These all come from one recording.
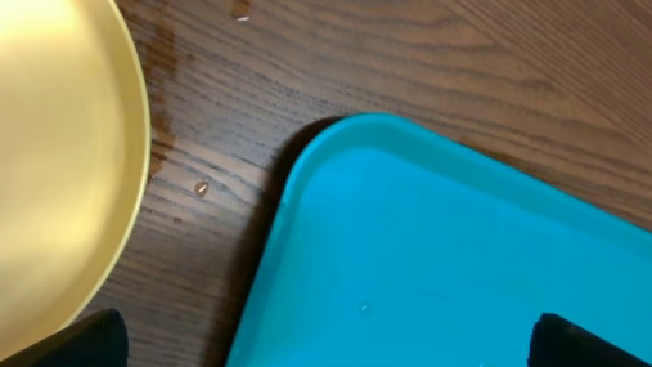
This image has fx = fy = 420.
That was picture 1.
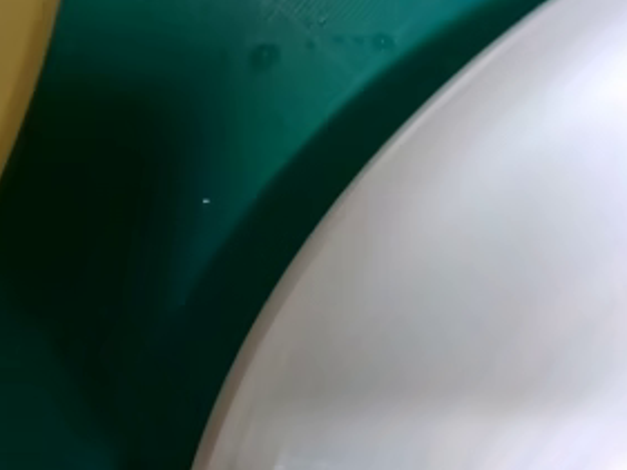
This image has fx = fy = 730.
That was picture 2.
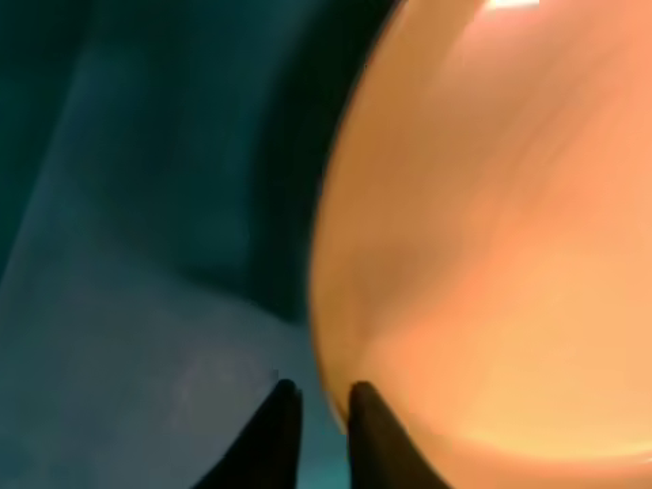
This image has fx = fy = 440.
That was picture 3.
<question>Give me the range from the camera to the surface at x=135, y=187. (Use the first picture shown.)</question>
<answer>Roughly 15.5 centimetres.</answer>
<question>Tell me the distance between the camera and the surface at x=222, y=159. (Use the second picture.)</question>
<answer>The surface at x=222, y=159 sits about 8.5 centimetres away.</answer>
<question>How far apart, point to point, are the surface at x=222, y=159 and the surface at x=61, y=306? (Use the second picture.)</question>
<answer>2.6 centimetres or so.</answer>
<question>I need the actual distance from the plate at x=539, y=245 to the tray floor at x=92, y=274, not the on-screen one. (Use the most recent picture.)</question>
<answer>They're about 10.6 centimetres apart.</answer>
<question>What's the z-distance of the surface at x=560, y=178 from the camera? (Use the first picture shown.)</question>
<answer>Estimated at 27.2 centimetres.</answer>
